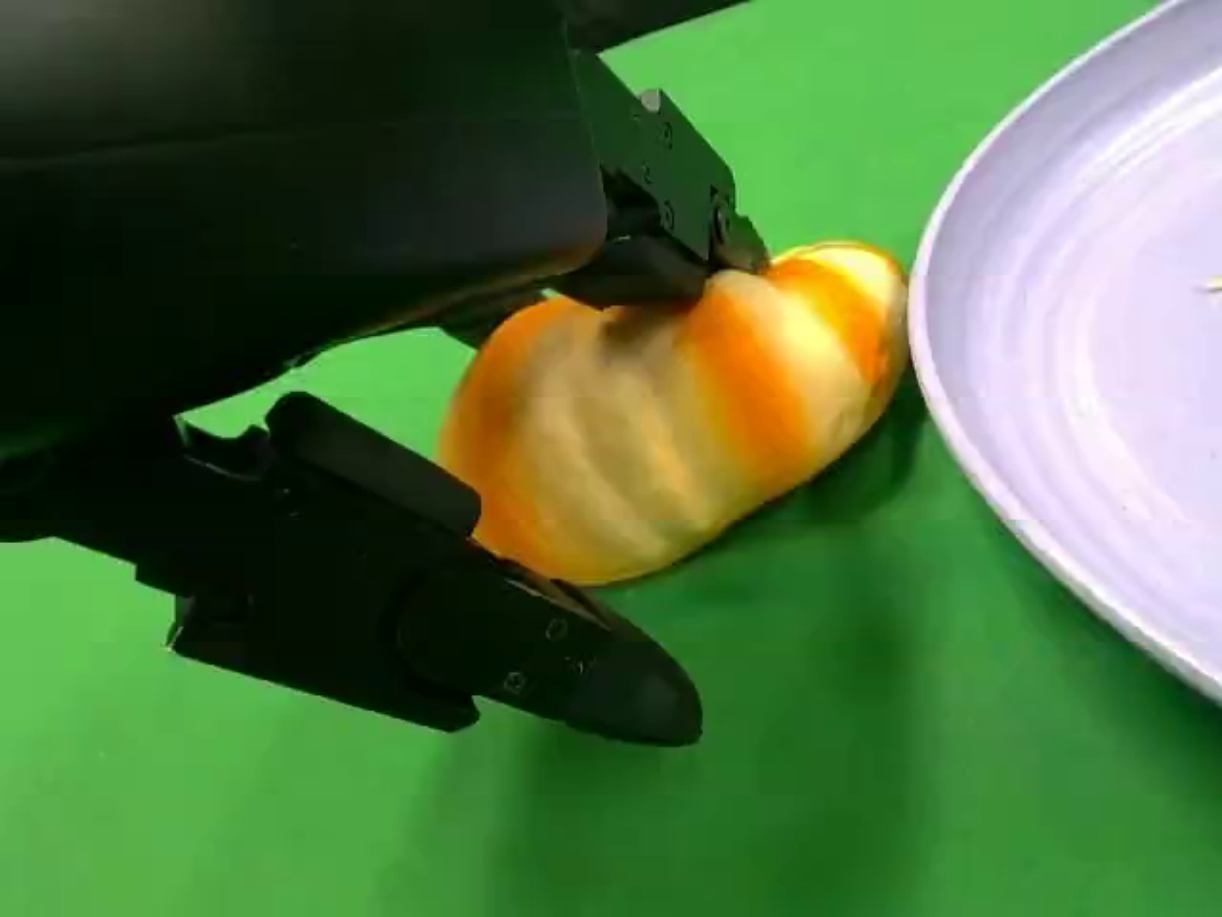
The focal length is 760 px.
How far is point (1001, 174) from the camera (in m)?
0.161
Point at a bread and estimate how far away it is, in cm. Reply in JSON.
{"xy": [650, 430], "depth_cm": 13.5}
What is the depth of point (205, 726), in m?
0.196
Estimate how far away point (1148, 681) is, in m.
0.103
